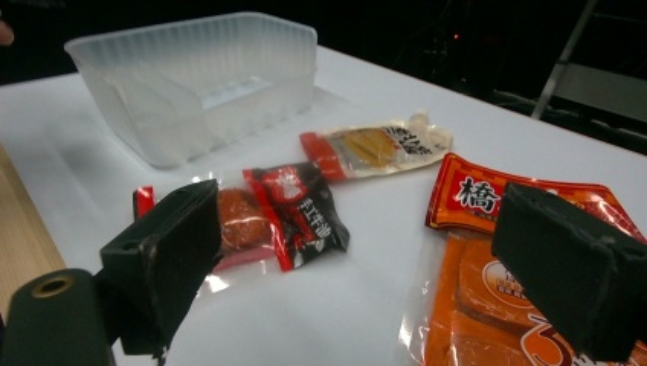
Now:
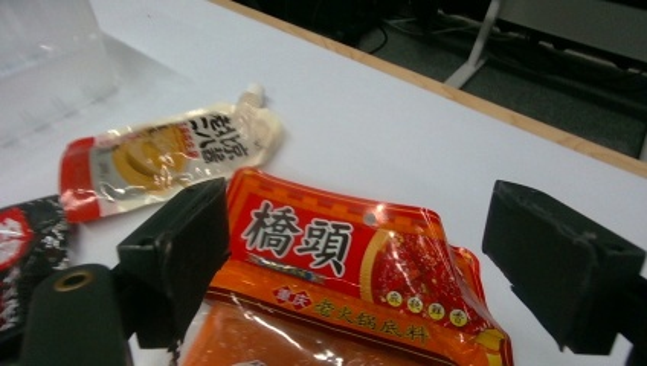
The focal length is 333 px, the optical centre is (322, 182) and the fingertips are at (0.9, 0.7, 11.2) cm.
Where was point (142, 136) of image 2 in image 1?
[356, 133]
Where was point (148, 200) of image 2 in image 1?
[373, 172]
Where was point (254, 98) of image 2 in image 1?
[424, 117]
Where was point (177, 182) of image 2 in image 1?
[391, 163]
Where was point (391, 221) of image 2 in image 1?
[570, 194]
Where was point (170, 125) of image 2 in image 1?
[370, 129]
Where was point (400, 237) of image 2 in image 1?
[581, 205]
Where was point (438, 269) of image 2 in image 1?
[622, 224]
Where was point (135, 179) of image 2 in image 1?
[364, 156]
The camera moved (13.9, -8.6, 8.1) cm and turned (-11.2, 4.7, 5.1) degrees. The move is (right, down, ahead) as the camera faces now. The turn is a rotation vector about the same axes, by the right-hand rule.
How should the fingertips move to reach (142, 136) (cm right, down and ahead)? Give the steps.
Match in image 1: (356, 133)
Lens distortion: small
With the camera's turn undone = (356, 133) rotated by (11.2, -4.7, -5.1) degrees = (322, 62)
Shift in x = 322 − 142 = 180 px
Pixels from centre = 322 − 322 = 0 px
Depth = (focal length × move right − pixels from centre × move ahead) / shift = (333 × 13.9 − 0 × 8.1) / 180 = (4628.7 − 0) / 180 = 4628.7 / 180 = 25.7 cm
Right of the camera = (x − centre x) × depth / focal length = (142 − 322) × 25.7 / 333 = -13.9 cm
Down from the camera = (y − centre y) × depth / focal length = (136 − 182) × 25.7 / 333 = -3.6 cm
Offset = (right, down, depth) − fingertips = (-13.9, -3.6, 25.7) − (0.9, 0.7, 11.2) = (-14.8, -4.3, 14.5) cm
Would the fingertips close on that exact spot? no
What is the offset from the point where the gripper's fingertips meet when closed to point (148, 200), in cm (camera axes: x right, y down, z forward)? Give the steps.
Match in image 1: (373, 172)
Lens distortion: small
With the camera's turn undone = (373, 172) rotated by (11.2, -4.7, -5.1) degrees = (342, 103)
Shift in x = 342 − 148 = 194 px
Pixels from centre = 342 − 322 = 20 px
Depth = (focal length × move right − pixels from centre × move ahead) / shift = (333 × 13.9 − 20 × 8.1) / 194 = (4628.7 − 162) / 194 = 4466.7 / 194 = 23.0 cm
Right of the camera = (x − centre x) × depth / focal length = (148 − 322) × 23.0 / 333 = -12.0 cm
Down from the camera = (y − centre y) × depth / focal length = (200 − 182) × 23.0 / 333 = 1.2 cm
Offset = (right, down, depth) − fingertips = (-12.0, 1.2, 23.0) − (0.9, 0.7, 11.2) = (-12.9, 0.5, 11.8) cm
Would the fingertips close on that exact spot? no
